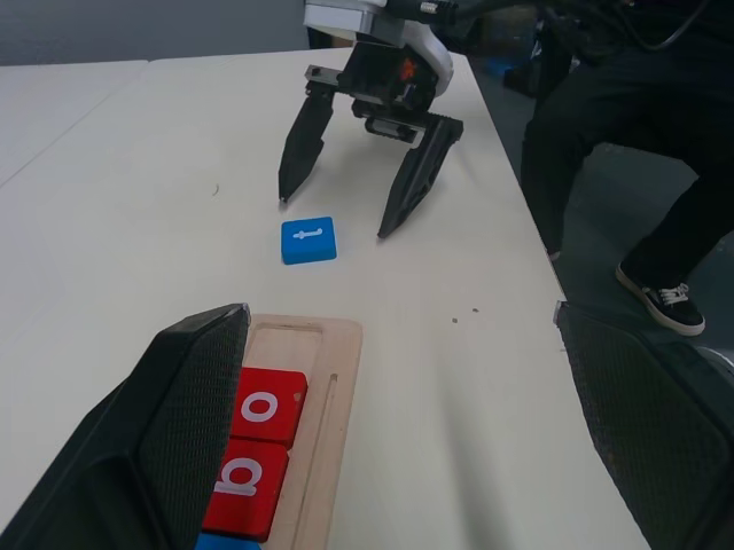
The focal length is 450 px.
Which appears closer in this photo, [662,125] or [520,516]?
[520,516]

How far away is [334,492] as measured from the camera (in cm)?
17.6

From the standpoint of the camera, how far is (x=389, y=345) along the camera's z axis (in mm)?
231

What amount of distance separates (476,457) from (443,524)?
0.101 ft

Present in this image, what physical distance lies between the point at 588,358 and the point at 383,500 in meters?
0.116

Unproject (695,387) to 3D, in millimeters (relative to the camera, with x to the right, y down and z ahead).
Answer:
(47, 16, 64)

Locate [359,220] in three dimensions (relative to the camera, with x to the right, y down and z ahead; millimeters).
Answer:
(-6, -39, 309)

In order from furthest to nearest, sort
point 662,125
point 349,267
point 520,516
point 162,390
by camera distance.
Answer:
1. point 662,125
2. point 349,267
3. point 520,516
4. point 162,390

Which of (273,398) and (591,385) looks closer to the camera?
(591,385)

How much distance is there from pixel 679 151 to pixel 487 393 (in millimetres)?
979

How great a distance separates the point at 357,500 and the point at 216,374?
0.384ft

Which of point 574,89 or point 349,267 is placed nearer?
point 349,267

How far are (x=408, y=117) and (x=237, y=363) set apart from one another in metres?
0.222

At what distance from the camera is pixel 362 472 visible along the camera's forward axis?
0.182 m

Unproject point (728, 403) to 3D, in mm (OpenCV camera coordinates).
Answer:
(50, 17, 61)

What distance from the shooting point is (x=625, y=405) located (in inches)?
3.04

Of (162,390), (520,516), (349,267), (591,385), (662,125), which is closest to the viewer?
(162,390)

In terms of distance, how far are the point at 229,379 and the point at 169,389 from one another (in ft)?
0.088

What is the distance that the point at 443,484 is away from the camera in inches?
7.02

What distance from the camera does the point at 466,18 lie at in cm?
23.1

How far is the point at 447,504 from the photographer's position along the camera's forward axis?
6.79 inches

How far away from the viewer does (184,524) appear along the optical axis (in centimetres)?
6.8

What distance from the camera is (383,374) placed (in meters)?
0.218
